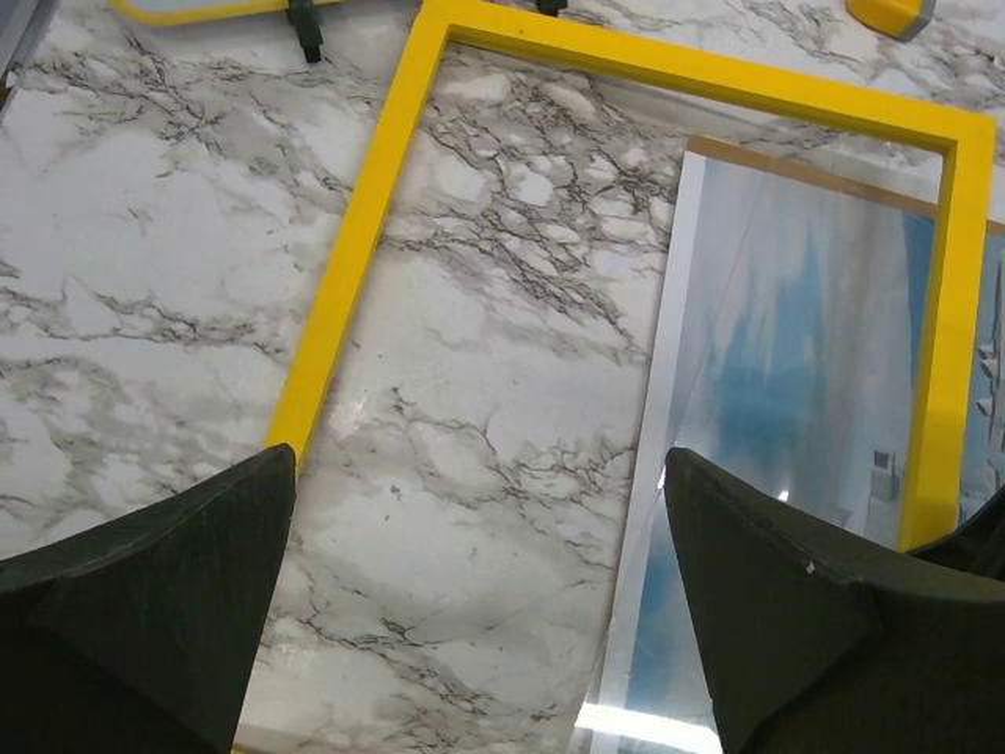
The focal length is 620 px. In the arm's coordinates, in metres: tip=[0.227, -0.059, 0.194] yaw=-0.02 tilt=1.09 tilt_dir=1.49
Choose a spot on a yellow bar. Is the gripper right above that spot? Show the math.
Yellow bar: at (302, 401)
Where the gripper would land: (450, 492)
Error right in the image: about -0.078 m
Error up in the image: about 0.045 m
Image right, in the arm's axes = (cos(yaw), sin(yaw)) = (cos(-0.02), sin(-0.02)) = (1.000, -0.020)
Image up, in the arm's axes = (-sin(yaw), cos(yaw)) = (0.020, 1.000)
Move = error right * image right + error up * image up = -0.078 * (1.000, -0.020) + 0.045 * (0.020, 1.000) = (-0.077, 0.047) m
New position = tip + move = (0.227, -0.059) + (-0.077, 0.047) = (0.150, -0.012) m
Distance to move = sqrt((-0.077)^2 + 0.047^2) = 0.090 m
Lined up (within 0.02 m)? 0.090 >= 0.02, so no
